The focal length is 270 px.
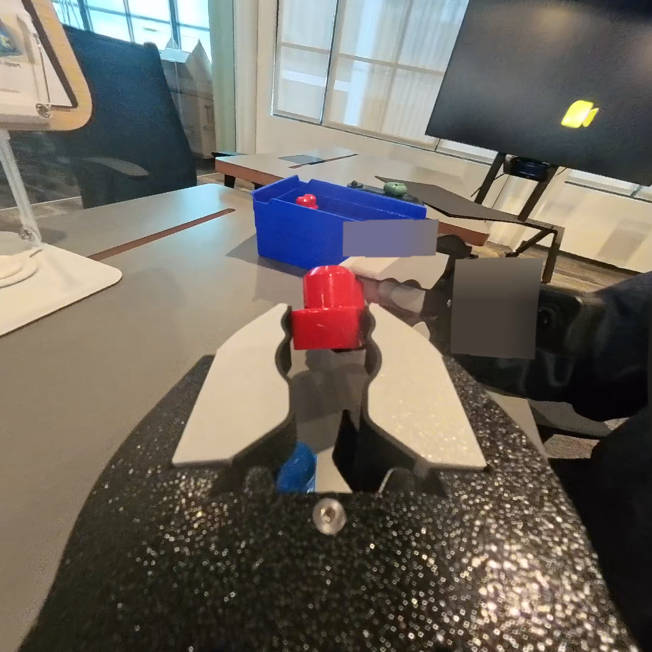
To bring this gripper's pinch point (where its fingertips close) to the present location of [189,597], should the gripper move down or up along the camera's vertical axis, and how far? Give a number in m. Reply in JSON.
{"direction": "down", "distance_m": 0.049}

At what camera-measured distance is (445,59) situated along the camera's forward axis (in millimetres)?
2950

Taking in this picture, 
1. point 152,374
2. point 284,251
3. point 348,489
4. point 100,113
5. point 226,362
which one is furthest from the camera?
point 100,113

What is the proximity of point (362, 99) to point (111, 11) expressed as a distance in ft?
11.264

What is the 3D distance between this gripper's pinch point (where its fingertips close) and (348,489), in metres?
0.147

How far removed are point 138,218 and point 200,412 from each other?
58.6 centimetres

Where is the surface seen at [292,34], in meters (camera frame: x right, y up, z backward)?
(-0.396, 3.416, -3.209)

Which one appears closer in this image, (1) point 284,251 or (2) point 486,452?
(2) point 486,452

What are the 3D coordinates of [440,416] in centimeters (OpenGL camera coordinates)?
(3.1, -2.4, -7.3)

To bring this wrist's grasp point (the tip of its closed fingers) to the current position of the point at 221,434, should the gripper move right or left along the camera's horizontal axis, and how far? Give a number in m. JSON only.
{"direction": "left", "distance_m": 0.027}

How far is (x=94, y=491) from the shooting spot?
57mm

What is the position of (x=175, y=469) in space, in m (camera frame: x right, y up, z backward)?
(-0.033, -0.032, -0.061)

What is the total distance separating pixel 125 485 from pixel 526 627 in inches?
2.89

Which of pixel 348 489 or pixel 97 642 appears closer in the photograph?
pixel 97 642

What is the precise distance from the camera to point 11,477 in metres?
0.175

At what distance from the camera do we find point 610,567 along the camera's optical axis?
0.192 meters

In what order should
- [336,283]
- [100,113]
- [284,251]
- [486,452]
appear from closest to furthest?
[486,452], [336,283], [284,251], [100,113]

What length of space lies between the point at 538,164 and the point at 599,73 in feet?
1.751

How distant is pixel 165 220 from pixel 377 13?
4.041 meters

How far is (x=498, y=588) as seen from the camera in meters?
0.042

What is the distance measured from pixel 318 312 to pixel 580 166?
294.8 centimetres

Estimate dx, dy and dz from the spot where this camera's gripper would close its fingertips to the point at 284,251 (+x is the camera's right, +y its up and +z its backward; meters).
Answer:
(-0.071, 0.117, -0.319)

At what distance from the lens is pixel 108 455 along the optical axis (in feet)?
0.639

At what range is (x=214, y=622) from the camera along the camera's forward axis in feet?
0.126

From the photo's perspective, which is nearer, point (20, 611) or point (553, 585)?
point (553, 585)

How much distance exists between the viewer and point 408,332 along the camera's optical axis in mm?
106

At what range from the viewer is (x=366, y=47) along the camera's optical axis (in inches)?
121.54
